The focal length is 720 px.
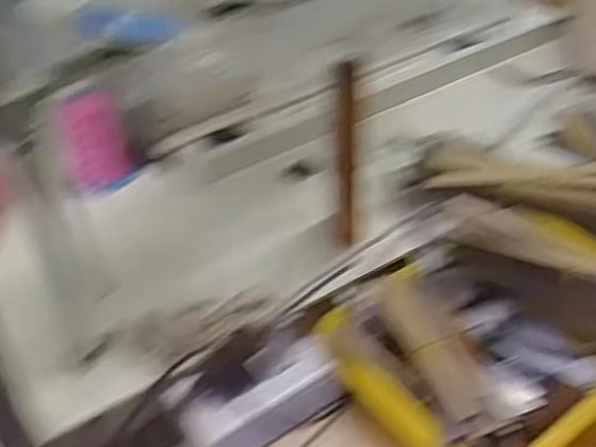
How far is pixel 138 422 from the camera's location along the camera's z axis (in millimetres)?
547

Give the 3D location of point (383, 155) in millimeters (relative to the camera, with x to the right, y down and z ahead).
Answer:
(83, -66, 697)

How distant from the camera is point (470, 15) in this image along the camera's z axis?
0.941 meters

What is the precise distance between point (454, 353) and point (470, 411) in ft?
0.165

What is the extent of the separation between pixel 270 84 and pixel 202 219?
214mm

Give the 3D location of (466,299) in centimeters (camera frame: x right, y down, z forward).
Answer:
(13.6, 6.1, 57.9)

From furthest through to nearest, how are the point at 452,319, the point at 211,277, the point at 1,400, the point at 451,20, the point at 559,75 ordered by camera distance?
1. the point at 451,20
2. the point at 559,75
3. the point at 211,277
4. the point at 452,319
5. the point at 1,400

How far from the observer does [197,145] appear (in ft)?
2.519

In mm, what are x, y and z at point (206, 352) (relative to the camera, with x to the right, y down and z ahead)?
(-67, 95, 531)

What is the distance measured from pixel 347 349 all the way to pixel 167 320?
148mm

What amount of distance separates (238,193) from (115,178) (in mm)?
134

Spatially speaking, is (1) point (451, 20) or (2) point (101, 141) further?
(1) point (451, 20)

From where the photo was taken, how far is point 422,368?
0.528m

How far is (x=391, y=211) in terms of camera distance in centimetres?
66.5

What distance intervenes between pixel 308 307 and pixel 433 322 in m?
0.102

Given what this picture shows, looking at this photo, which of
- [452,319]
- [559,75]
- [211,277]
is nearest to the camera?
[452,319]

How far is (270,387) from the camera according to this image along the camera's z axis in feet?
1.734

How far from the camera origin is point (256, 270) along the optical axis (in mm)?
689

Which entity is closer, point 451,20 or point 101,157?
point 101,157

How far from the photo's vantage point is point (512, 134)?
754mm

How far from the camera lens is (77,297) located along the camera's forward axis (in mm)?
571

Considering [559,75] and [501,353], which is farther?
[559,75]

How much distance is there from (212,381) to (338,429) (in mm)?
103
